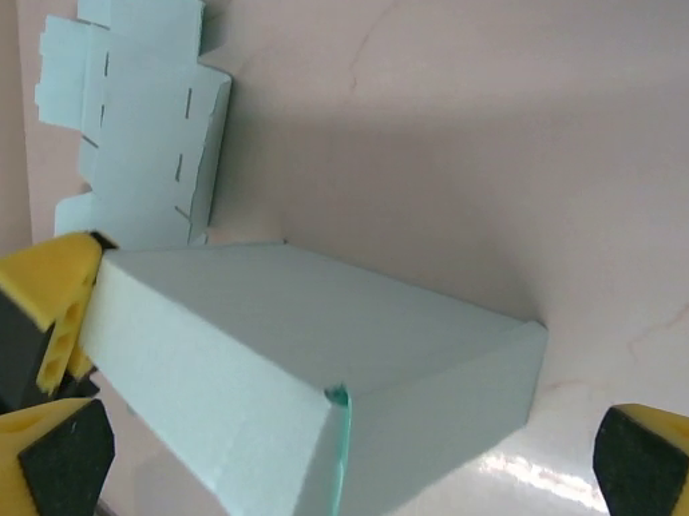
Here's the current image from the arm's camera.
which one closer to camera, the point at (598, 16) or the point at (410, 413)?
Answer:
the point at (410, 413)
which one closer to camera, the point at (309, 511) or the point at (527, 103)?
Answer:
the point at (309, 511)
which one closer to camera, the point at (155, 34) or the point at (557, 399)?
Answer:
the point at (557, 399)
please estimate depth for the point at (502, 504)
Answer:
about 208 mm
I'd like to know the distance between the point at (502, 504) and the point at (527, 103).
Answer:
about 153 mm
